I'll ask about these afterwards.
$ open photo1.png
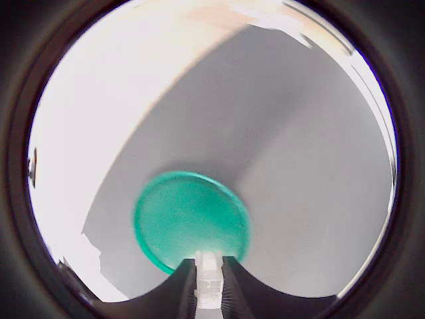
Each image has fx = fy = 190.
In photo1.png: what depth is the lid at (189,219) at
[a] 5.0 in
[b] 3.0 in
[a]

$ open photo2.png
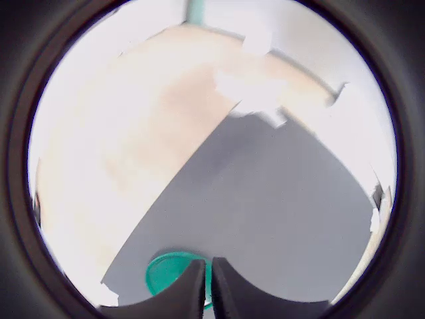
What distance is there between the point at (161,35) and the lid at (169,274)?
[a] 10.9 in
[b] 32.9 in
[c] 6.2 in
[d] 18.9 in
[d]

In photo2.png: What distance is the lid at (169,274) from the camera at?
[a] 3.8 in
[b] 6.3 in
[b]

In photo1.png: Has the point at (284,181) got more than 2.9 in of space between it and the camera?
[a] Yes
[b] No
[a]

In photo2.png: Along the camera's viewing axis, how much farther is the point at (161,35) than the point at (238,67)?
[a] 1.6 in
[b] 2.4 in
[b]

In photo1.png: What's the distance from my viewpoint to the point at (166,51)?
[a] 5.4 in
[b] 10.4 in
[a]

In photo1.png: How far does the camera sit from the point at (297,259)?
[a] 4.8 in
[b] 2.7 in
[a]

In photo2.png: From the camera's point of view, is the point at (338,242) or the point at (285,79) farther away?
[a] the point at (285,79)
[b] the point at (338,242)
[a]

